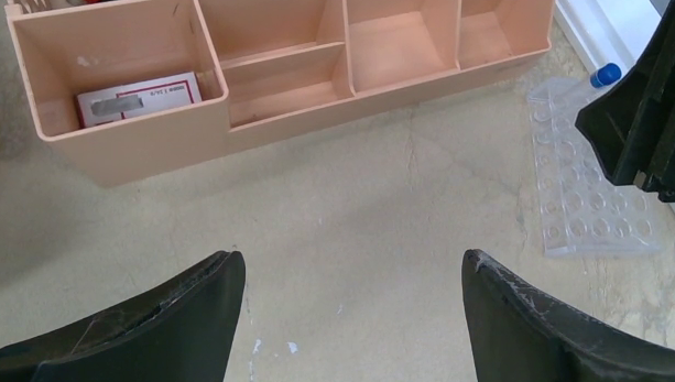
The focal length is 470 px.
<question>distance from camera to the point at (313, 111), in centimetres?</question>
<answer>29.6</answer>
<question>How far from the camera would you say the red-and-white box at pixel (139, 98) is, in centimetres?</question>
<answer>29.9</answer>
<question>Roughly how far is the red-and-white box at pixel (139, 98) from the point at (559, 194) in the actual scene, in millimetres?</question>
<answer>307</answer>
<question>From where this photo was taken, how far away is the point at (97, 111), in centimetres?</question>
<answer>29.3</answer>
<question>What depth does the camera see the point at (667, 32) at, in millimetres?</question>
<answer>207</answer>
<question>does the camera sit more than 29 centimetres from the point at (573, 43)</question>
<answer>yep</answer>
